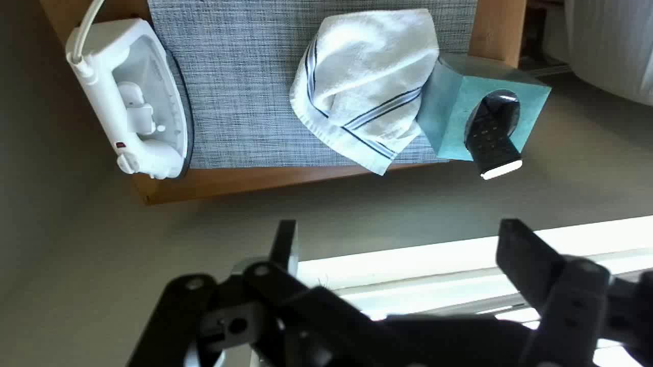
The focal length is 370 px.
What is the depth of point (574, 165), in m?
0.746
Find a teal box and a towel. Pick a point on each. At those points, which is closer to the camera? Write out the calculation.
Teal box: pixel (468, 77), depth ≈ 44.0 cm
Towel: pixel (370, 55), depth ≈ 51.8 cm
Comparison: 44.0 < 51.8
Closer to the camera: teal box
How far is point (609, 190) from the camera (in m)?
0.677
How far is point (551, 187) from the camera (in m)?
0.698
